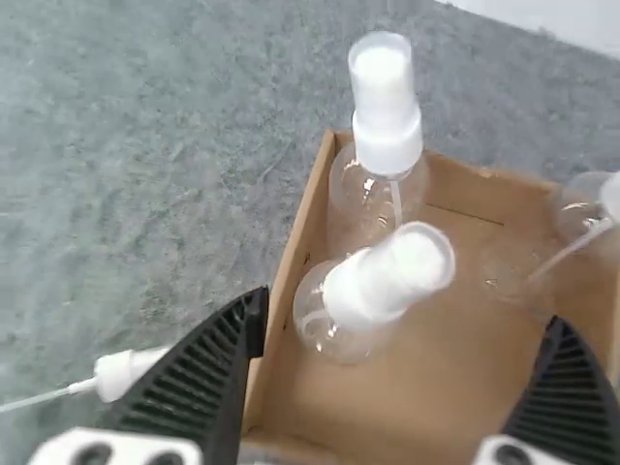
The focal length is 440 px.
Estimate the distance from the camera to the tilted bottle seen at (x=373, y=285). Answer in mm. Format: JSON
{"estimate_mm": 115}
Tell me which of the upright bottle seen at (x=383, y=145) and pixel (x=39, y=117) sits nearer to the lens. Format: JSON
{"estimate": "upright bottle seen at (x=383, y=145)"}
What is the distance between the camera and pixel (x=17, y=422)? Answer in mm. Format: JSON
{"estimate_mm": 223}
